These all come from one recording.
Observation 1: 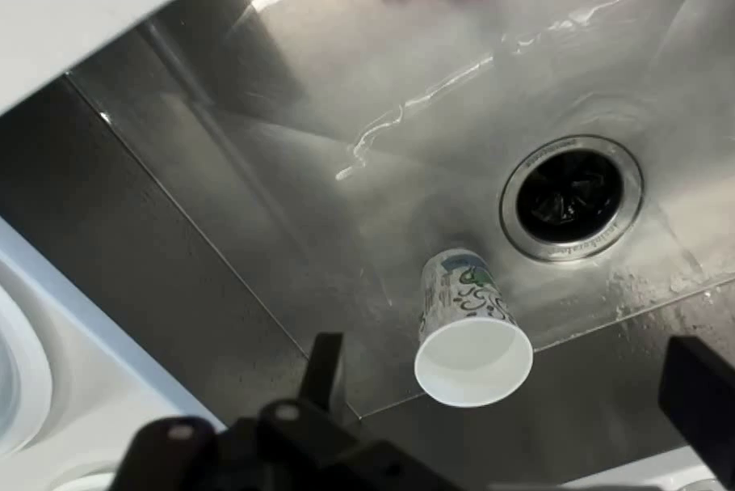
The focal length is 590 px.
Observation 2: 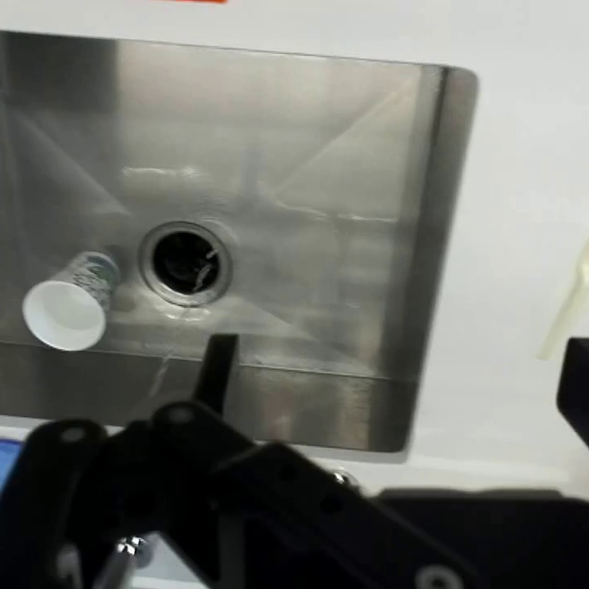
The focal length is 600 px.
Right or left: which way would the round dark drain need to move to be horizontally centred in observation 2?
right
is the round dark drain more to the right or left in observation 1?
right
